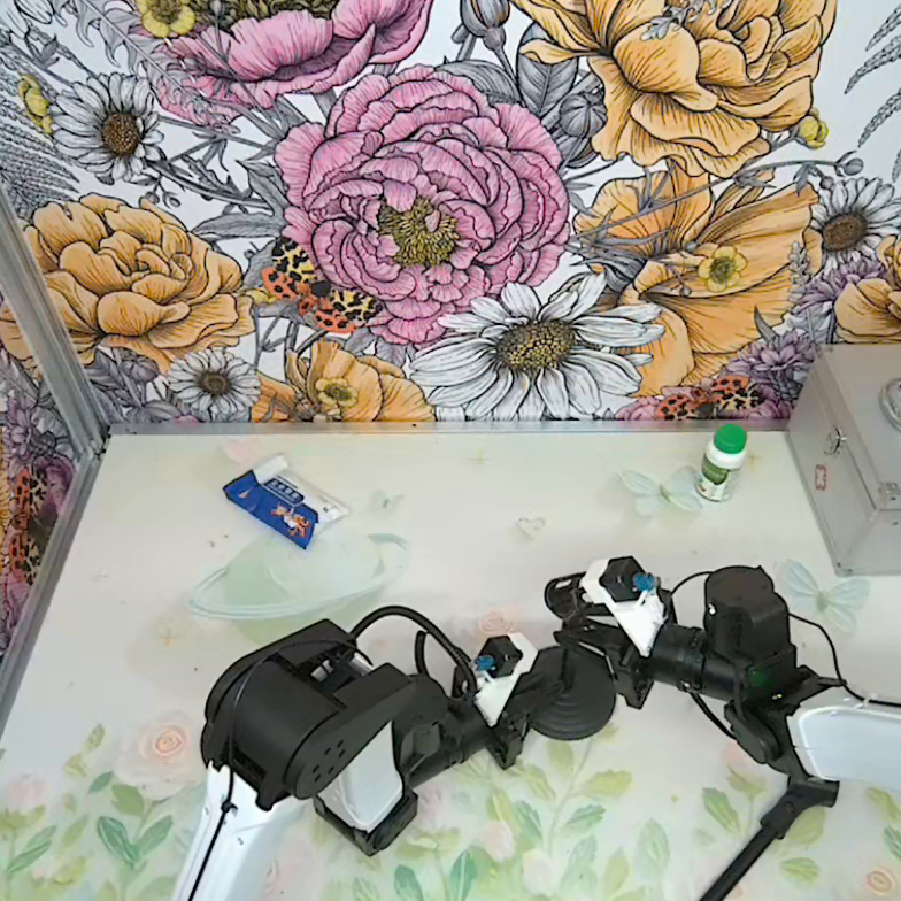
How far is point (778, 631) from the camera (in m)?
0.715
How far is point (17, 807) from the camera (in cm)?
89.3
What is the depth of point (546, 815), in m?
0.891
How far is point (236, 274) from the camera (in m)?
1.078
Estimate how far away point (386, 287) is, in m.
1.097
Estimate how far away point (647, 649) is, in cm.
79.7
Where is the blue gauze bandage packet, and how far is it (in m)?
(298, 511), 1.098 m
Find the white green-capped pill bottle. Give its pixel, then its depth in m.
(725, 452), 1.091 m
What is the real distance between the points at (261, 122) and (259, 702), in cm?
65.3
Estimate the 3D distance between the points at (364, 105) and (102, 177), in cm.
31.3
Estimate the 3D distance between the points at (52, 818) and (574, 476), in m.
0.735
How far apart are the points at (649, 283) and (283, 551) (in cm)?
57.0
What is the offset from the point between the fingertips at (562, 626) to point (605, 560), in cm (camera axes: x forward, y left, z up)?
-10.0, -2.8, 7.3
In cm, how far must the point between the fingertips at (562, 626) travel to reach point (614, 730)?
15.5
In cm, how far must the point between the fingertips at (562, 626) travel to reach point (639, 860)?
24.1
